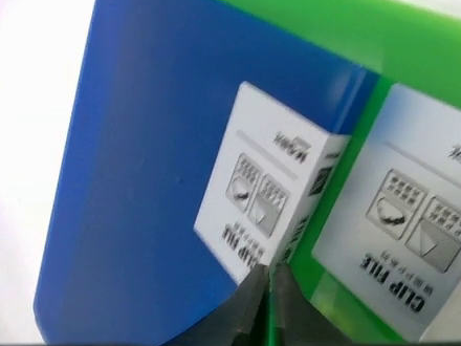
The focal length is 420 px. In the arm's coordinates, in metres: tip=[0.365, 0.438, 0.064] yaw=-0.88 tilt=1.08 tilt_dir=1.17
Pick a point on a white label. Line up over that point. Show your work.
White label: pixel (435, 178)
Where the gripper would land: (311, 266)
Gap right in the image: about 0.050 m
Gap up in the image: about 0.031 m
Image right, in the arm's axes = (cos(yaw), sin(yaw)) = (cos(-0.88), sin(-0.88)) = (0.637, -0.771)
Image up, in the arm's axes = (-sin(yaw), cos(yaw)) = (0.771, 0.637)
Move = gap right * image right + gap up * image up = 0.050 * (0.637, -0.771) + 0.031 * (0.771, 0.637) = (0.056, -0.019) m
Goal = tip + move = (0.365, 0.438) + (0.056, -0.019) = (0.421, 0.419) m
Distance to move = sqrt(0.056^2 + (-0.019)^2) = 0.059 m
Already lined up (within 0.02 m)? 0.059 >= 0.02, so no
